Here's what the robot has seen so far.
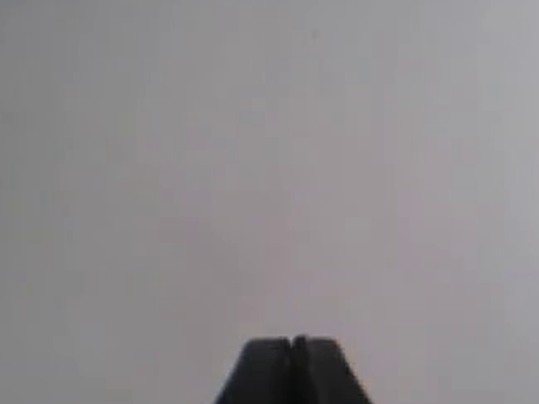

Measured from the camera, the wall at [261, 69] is 28.0 in away.
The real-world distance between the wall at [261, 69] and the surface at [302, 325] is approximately 10.5 in.
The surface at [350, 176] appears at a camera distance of 31.2 in.
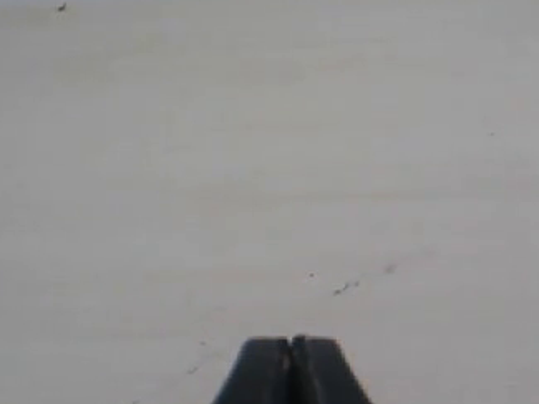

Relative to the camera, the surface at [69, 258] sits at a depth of 16.5 in.
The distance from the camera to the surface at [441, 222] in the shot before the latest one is 34.0 in.
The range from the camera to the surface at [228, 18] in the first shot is 26.9 in.
